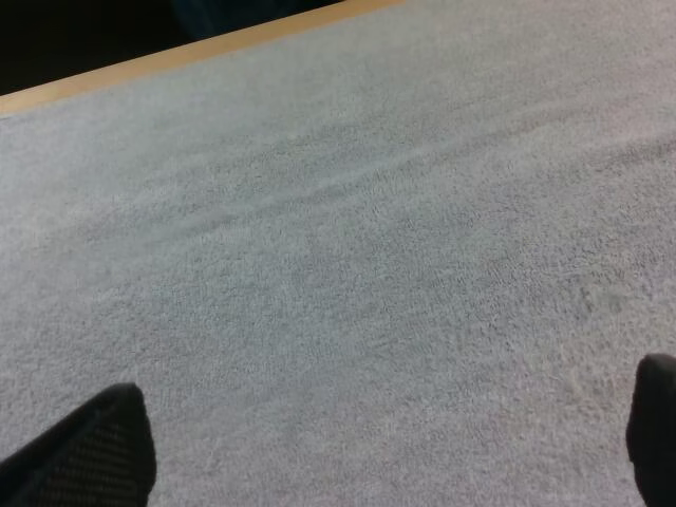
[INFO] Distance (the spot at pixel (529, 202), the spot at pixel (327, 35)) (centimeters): 23
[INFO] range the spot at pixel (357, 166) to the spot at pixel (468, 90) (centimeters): 10
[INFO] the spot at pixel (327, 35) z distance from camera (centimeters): 52
